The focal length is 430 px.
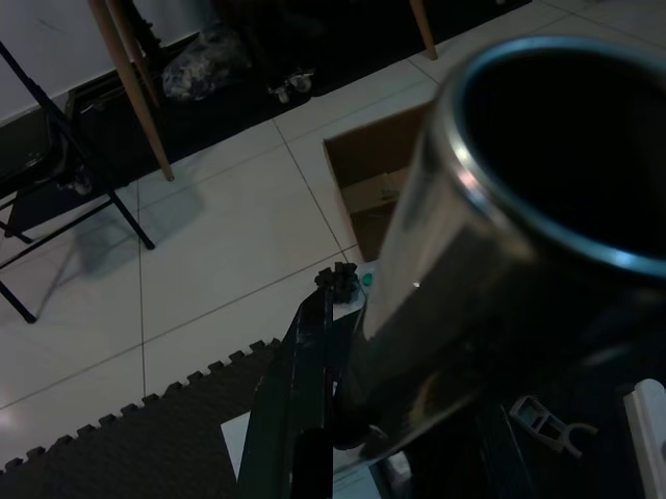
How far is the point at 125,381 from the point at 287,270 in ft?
1.536

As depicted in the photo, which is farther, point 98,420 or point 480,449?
point 98,420

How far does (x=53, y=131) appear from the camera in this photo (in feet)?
3.637

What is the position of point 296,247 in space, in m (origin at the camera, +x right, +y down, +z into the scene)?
(-0.112, -0.008, 1.116)

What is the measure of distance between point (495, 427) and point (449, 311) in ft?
0.104

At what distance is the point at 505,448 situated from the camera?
0.066 m

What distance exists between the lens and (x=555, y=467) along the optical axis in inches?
27.20

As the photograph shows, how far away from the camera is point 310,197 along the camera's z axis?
122.7 cm

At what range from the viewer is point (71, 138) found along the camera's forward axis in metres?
1.184

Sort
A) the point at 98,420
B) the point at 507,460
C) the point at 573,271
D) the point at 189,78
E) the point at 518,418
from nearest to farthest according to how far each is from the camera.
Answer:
the point at 573,271 < the point at 507,460 < the point at 518,418 < the point at 98,420 < the point at 189,78

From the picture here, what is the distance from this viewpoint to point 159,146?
1.403m

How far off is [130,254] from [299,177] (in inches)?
22.47

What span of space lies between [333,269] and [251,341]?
25.9 cm

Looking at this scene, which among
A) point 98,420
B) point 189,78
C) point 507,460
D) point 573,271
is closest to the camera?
point 573,271

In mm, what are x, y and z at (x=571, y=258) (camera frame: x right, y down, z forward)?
(22, 1, 40)

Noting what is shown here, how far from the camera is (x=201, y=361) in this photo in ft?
3.202

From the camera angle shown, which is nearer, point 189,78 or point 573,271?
point 573,271

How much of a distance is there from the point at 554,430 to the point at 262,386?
2.617 feet

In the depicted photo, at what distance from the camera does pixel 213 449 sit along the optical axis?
826 mm

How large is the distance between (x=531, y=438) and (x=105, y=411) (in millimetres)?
904

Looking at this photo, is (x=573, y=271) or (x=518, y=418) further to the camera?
(x=518, y=418)

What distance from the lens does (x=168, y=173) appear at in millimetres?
1466

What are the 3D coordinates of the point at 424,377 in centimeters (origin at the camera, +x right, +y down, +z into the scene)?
(1.3, 1.9, 6.2)
